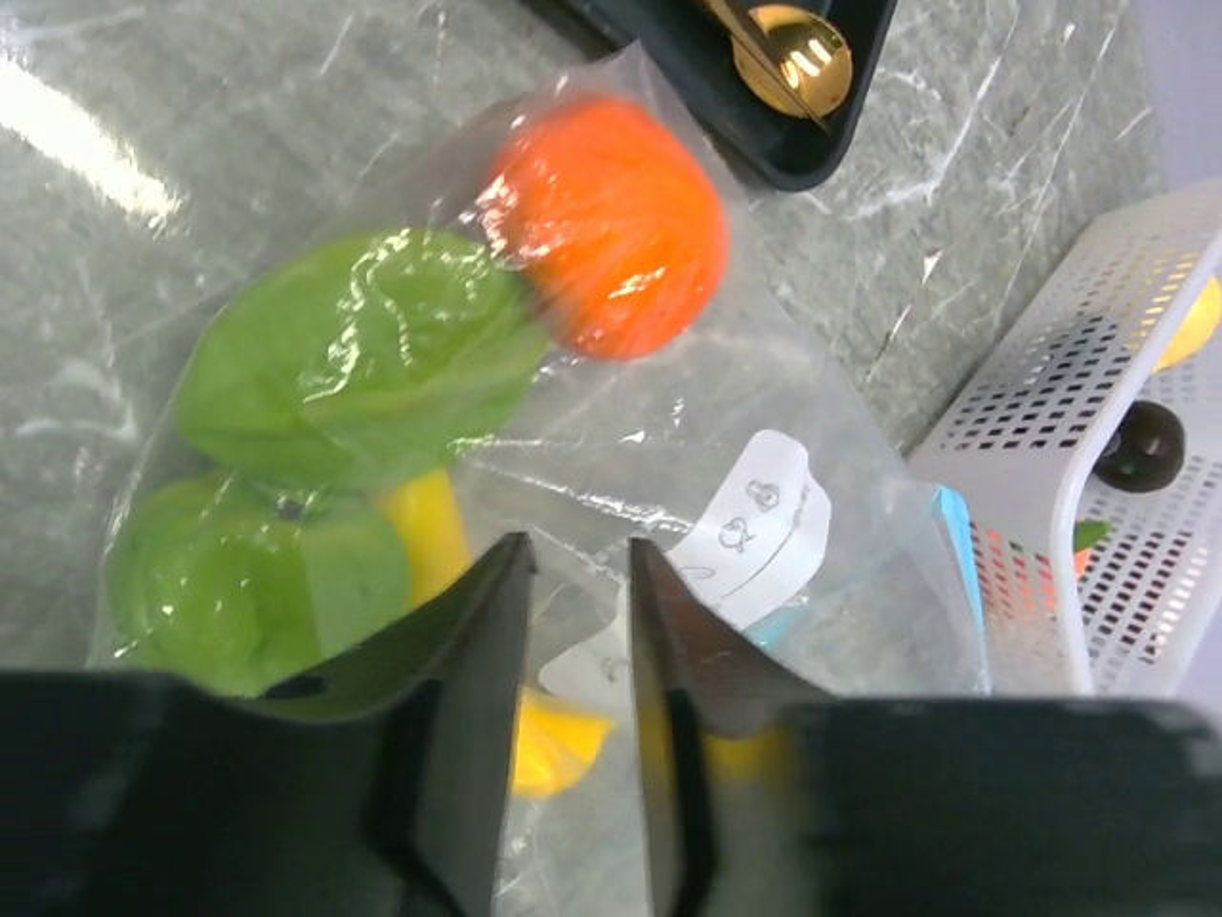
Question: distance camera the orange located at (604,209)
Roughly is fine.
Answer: About 19 centimetres.

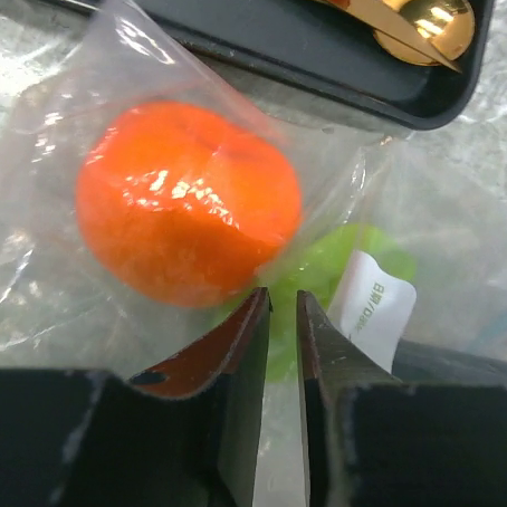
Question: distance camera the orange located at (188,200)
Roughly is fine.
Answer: About 15 centimetres.

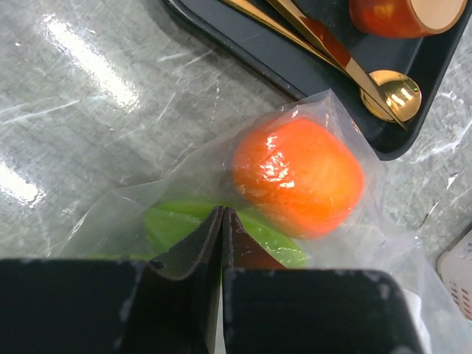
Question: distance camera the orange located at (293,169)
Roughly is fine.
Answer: About 15 centimetres.

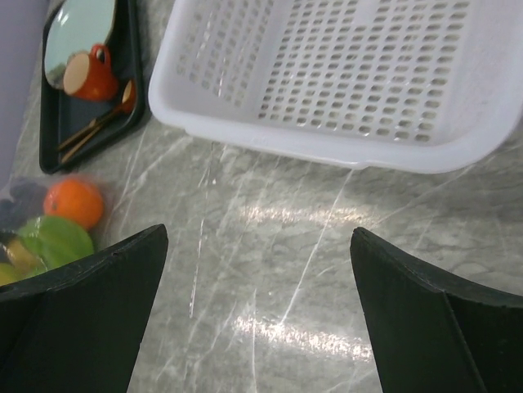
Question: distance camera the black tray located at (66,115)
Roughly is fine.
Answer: About 55 centimetres.

